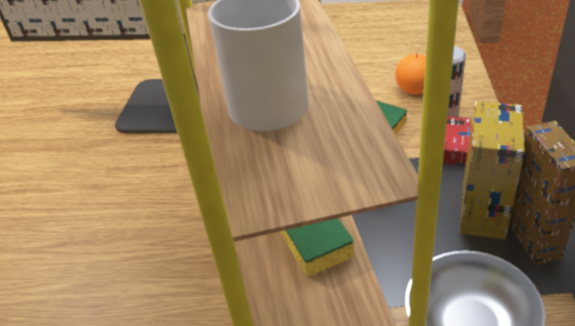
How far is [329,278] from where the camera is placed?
767 millimetres

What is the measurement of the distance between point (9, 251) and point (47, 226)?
6.1 centimetres

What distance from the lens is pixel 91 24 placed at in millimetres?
1019

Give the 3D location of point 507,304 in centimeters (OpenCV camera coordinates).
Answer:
(27.6, 17.7, 69.9)

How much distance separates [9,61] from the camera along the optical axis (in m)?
1.318

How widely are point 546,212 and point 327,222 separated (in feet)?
0.942

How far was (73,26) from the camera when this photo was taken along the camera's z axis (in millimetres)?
1026

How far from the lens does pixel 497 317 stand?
69.2cm

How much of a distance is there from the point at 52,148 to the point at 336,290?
23.66 inches

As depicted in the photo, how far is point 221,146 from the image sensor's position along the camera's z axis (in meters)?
0.544

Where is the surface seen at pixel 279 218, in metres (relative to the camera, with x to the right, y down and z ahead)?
(-0.006, 0.045, 0.466)

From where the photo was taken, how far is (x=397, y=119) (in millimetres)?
977

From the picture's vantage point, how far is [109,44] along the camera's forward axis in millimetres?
1335

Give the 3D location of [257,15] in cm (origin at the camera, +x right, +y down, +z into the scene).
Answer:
(-2.9, -14.4, 56.3)

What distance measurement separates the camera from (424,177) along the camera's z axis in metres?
0.447

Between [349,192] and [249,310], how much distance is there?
0.140 m
